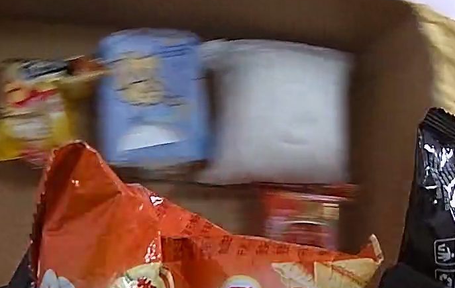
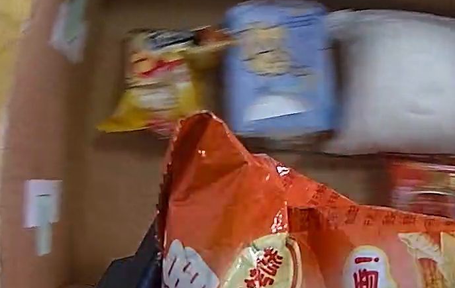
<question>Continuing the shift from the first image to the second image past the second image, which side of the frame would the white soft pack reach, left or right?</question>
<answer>Right.</answer>
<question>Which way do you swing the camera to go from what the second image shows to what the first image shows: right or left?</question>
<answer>Right.</answer>
